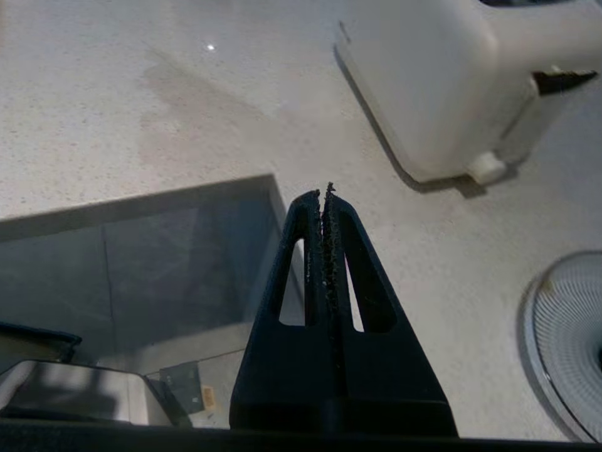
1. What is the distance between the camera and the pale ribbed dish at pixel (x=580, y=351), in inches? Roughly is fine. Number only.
11
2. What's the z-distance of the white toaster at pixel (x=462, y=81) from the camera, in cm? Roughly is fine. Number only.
30
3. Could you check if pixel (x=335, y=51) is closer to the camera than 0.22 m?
No.
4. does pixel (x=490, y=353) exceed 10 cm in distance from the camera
Yes.
